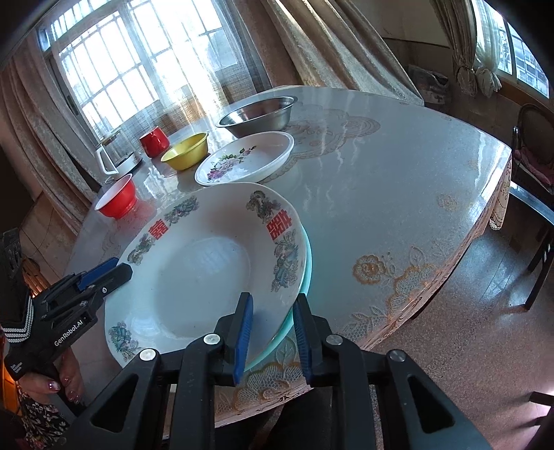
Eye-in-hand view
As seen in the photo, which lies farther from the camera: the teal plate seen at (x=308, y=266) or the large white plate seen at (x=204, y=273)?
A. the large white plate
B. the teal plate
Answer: A. the large white plate
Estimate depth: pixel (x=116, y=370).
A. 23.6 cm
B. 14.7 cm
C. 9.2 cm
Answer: B. 14.7 cm
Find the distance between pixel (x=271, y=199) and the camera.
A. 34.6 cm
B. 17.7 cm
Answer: B. 17.7 cm
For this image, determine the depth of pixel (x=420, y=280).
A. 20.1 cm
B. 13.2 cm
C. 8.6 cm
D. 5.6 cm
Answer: B. 13.2 cm
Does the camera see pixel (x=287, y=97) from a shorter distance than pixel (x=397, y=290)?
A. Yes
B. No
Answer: B. No
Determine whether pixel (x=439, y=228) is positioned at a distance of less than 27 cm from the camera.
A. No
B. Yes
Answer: B. Yes
